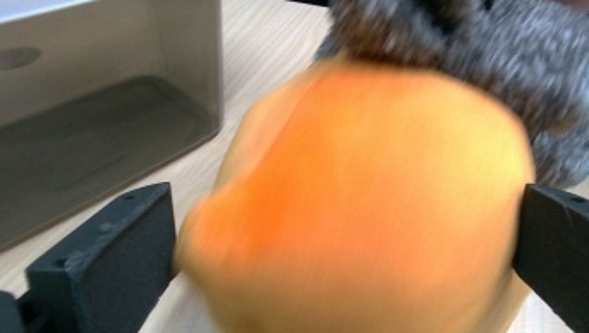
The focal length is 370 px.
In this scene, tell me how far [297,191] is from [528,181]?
0.061 metres

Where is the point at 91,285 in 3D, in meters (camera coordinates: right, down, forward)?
(-0.033, 0.020, 0.062)

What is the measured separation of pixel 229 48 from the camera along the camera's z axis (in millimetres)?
387

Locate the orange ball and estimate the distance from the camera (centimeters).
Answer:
[359, 224], 8.0 centimeters

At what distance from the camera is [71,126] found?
0.197 meters

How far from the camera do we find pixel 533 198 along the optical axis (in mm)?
87

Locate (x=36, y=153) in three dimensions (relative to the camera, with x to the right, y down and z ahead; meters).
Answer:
(-0.130, -0.006, 0.193)

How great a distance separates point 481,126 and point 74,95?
0.605 feet

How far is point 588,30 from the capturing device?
0.122 meters

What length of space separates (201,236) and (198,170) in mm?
180

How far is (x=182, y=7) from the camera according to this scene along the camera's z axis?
0.203m

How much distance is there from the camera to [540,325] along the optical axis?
0.591 feet

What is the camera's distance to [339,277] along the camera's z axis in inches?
3.07

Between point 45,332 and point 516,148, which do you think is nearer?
point 45,332

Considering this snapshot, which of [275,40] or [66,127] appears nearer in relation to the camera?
[66,127]

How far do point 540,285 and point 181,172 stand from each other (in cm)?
22.3

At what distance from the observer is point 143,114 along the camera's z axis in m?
0.225

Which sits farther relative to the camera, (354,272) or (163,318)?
(163,318)
